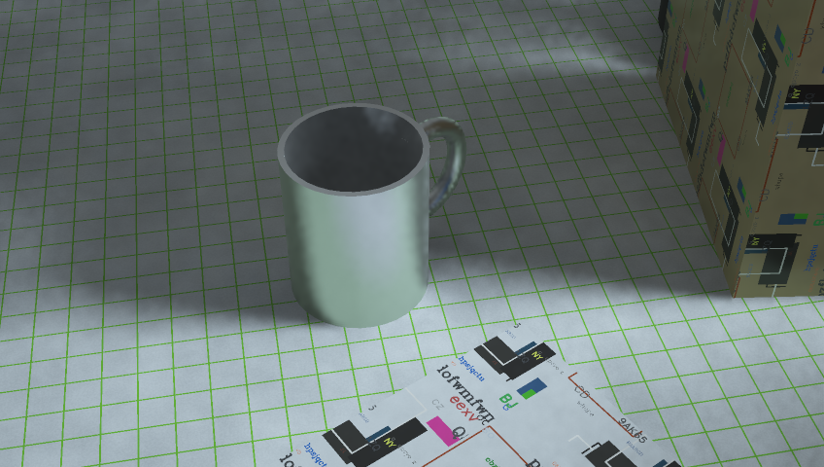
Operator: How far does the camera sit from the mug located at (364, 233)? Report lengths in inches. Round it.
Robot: approx. 19 inches
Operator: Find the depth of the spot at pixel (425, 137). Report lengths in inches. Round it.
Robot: approx. 20 inches
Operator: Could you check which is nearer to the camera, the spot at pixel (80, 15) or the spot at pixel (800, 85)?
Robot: the spot at pixel (800, 85)
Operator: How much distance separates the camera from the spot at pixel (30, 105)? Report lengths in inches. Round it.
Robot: approx. 26 inches
